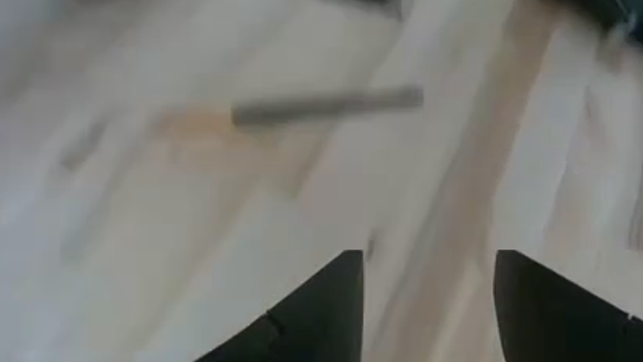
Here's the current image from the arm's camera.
Does the point at x=15, y=267 appear closer to the camera than the point at x=534, y=215 in this picture?
(1) Yes
(2) No
Answer: 1
Measure the point at x=316, y=155 to the point at x=605, y=8, straight line.
(1) 3.0 inches
(2) 12.5 inches
(3) 6.2 inches
(4) 1.5 inches
Answer: 2
For the point at x=481, y=26 and the point at x=76, y=179, how much farther from the camera is the first?
(1) 5.1 inches
(2) 19.3 inches
(3) 7.9 inches
(4) 12.4 inches
Answer: 1
